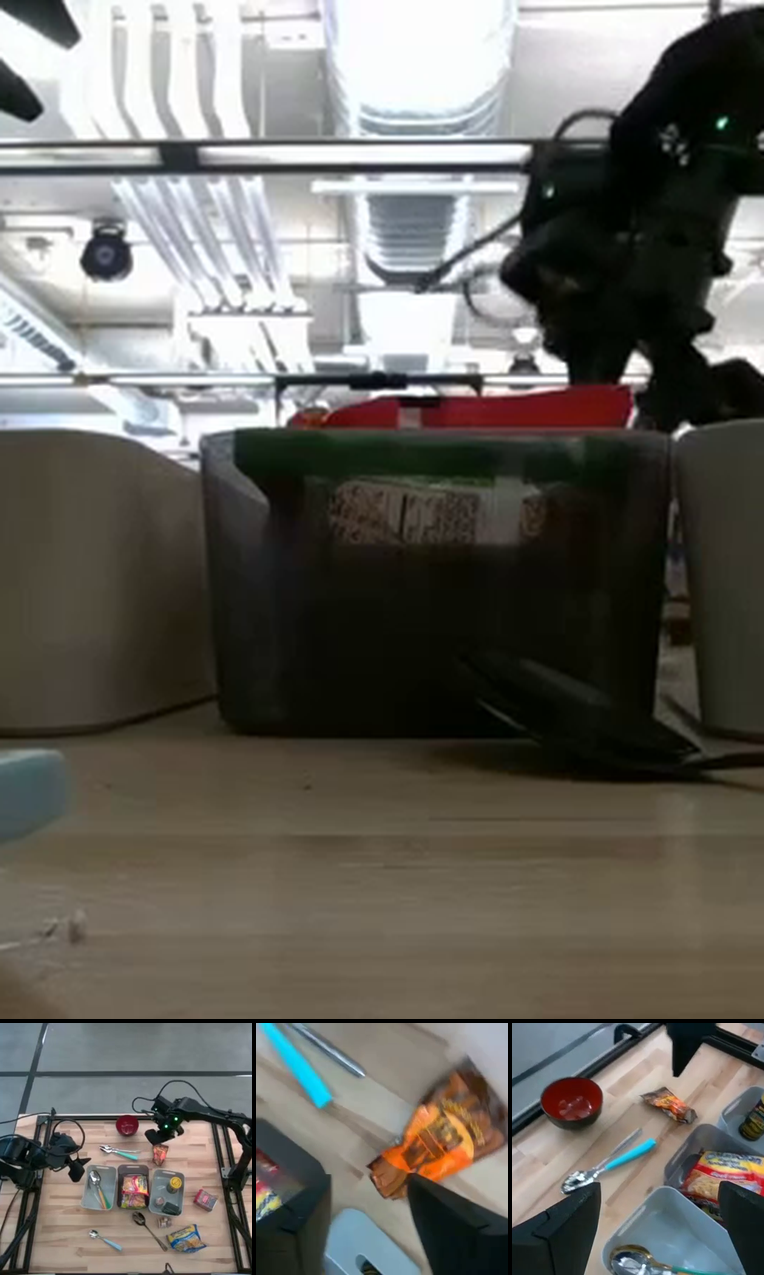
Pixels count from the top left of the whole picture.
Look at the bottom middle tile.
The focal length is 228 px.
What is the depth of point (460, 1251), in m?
0.064
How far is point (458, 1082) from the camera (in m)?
0.178
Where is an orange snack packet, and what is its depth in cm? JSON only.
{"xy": [445, 1138], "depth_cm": 18.6}
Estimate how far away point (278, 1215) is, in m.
0.067
